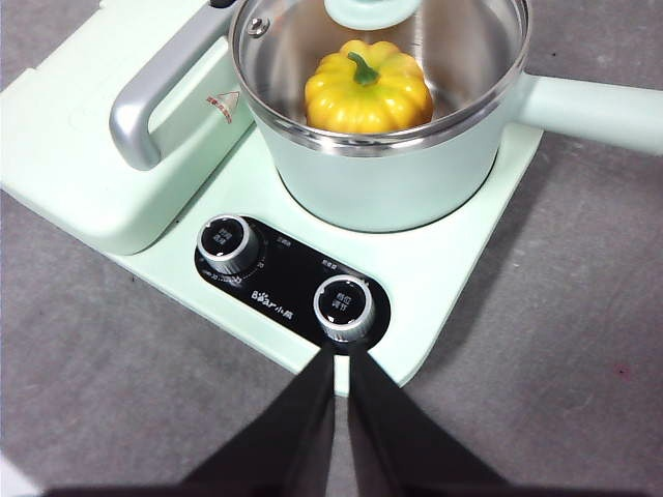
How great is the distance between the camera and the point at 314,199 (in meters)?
0.283

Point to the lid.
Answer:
[486, 78]

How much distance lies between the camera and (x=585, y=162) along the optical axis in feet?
1.181

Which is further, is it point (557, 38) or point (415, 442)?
point (557, 38)

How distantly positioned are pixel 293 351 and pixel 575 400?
175 mm

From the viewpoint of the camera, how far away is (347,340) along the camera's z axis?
0.261 meters

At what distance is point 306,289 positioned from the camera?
28.1 cm

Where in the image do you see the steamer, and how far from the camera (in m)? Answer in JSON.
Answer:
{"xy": [399, 171], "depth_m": 0.234}

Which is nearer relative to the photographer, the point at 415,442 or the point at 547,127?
the point at 415,442

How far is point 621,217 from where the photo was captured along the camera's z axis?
33.6 centimetres

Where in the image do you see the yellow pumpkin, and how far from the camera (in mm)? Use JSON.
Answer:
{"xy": [368, 87], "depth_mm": 279}

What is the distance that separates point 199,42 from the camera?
0.289 meters

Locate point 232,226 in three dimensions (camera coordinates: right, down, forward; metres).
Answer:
(-0.065, -0.013, 0.284)

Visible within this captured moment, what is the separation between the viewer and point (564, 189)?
352 mm

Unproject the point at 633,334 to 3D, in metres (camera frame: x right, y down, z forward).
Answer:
(0.188, 0.056, 0.300)

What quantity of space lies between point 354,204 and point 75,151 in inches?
7.57

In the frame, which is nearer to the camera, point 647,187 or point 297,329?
point 297,329

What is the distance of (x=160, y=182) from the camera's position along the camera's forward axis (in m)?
0.295

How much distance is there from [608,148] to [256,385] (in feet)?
1.041

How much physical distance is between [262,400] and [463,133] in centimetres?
21.1
